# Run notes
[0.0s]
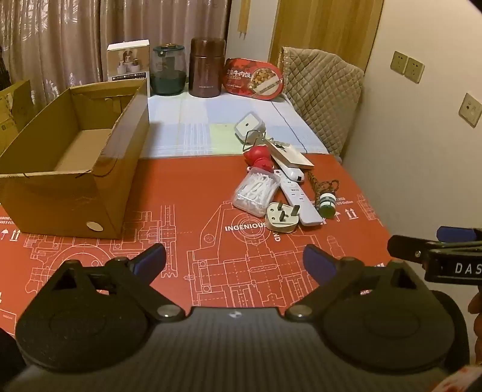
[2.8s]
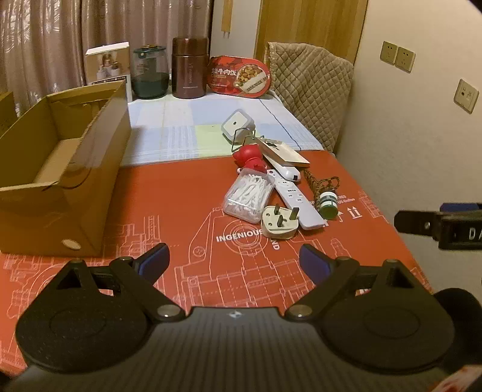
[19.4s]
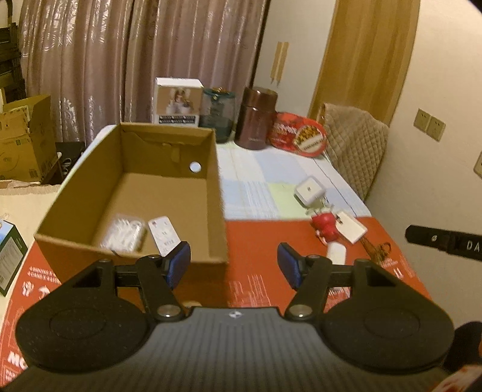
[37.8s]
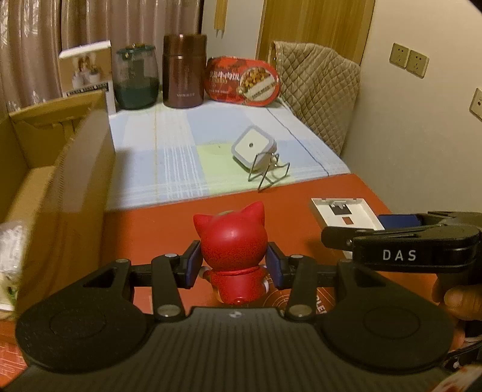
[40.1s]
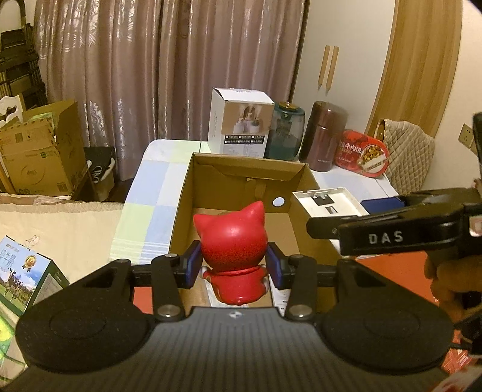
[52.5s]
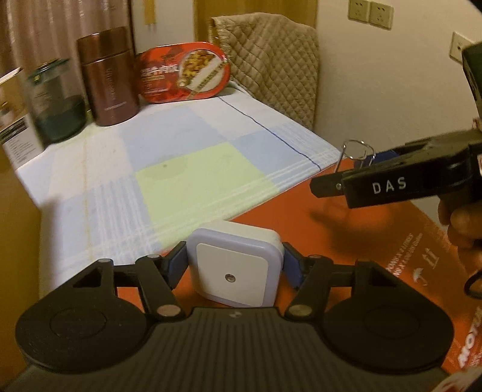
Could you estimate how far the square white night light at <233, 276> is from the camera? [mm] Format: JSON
{"result_mm": 133}
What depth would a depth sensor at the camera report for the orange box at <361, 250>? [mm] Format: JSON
{"result_mm": 202}
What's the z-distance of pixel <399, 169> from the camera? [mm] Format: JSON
{"result_mm": 96}
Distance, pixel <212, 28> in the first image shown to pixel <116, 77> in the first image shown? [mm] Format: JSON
{"result_mm": 1081}
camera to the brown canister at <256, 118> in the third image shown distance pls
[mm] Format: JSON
{"result_mm": 663}
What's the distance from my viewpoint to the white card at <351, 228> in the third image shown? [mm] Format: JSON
{"result_mm": 478}
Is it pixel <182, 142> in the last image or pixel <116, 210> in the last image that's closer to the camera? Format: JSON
{"result": "pixel <116, 210> in the last image"}
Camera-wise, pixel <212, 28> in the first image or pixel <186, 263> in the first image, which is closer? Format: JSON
{"result": "pixel <186, 263> in the first image"}
